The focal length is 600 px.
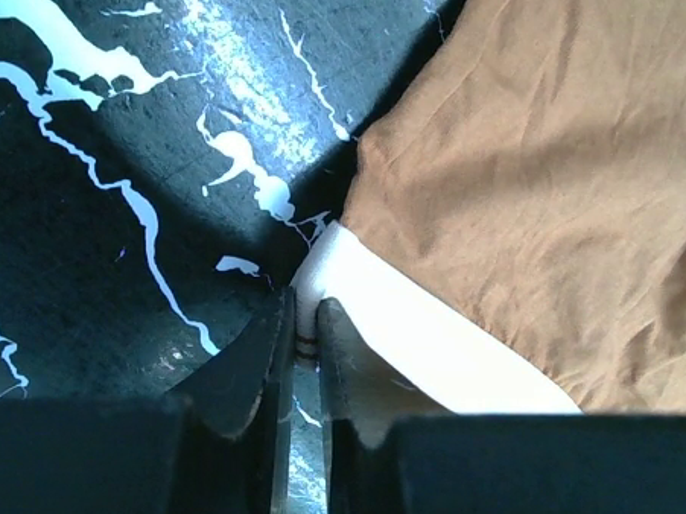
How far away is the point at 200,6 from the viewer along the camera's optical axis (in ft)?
0.40

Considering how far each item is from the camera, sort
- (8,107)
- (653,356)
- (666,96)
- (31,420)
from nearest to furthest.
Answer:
(31,420), (8,107), (666,96), (653,356)

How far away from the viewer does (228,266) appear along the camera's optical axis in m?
0.15

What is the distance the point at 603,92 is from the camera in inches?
6.90

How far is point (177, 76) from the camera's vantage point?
12.4 centimetres

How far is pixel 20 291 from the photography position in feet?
0.42

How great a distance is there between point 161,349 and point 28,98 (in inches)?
2.65

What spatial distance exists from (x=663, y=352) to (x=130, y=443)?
0.24 m

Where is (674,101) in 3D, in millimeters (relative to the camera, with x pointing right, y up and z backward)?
(105, 50, -190)

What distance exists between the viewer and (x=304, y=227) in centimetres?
15.3

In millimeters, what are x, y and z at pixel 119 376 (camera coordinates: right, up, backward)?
(-56, -30, -147)

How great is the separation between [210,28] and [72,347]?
80mm

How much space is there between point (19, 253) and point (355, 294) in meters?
0.11

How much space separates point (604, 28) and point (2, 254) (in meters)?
0.17

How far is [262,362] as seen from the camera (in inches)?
3.84

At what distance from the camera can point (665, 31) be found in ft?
0.58

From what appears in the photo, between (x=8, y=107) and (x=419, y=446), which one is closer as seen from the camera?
(x=419, y=446)

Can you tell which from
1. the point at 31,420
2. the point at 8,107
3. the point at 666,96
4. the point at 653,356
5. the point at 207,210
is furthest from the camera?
the point at 653,356

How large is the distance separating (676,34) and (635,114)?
1.01 inches

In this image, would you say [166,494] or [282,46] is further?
[282,46]

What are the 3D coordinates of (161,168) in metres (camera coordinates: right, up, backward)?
(-0.041, 0.020, -0.131)

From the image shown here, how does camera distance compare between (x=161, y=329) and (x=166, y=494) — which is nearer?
(x=166, y=494)

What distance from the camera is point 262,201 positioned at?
0.474 ft
